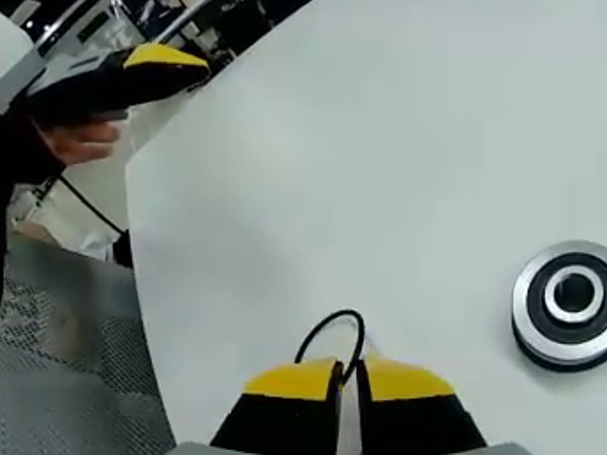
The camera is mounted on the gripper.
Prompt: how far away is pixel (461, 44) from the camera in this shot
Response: 23.1 centimeters

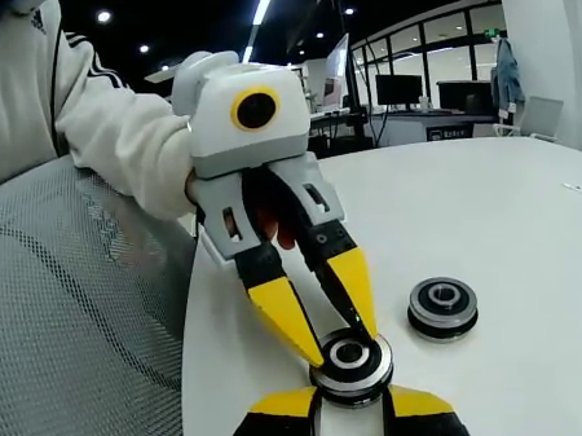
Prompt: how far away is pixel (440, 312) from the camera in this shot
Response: 12.6 centimeters

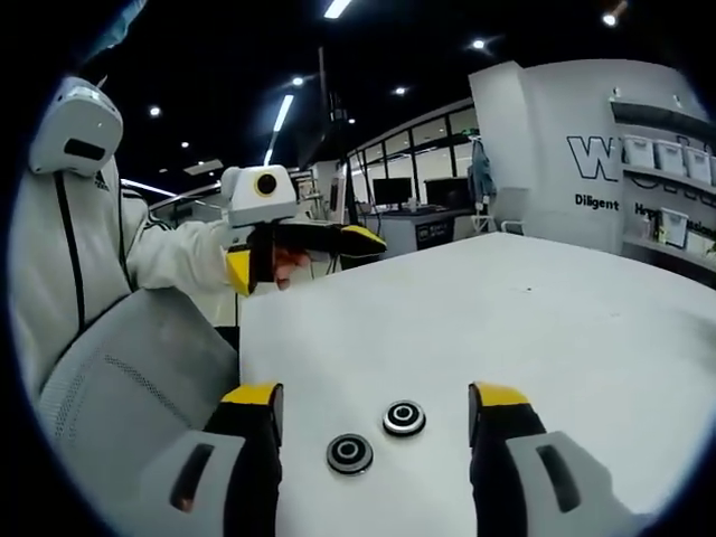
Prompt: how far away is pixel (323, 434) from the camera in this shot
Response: 20.4 centimeters

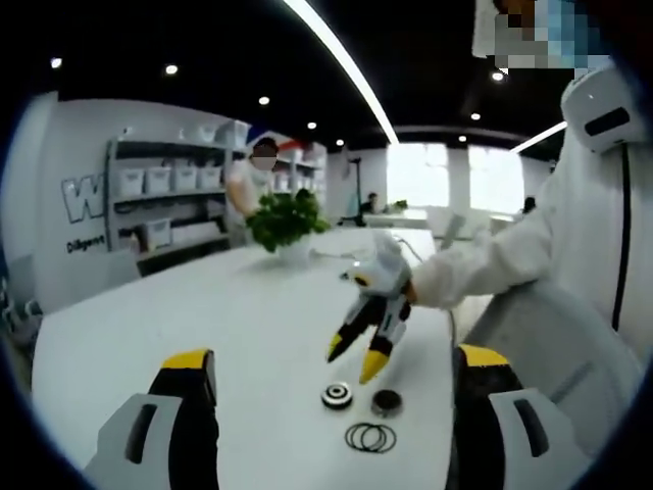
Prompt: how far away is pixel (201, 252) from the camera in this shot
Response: 252.4 centimeters

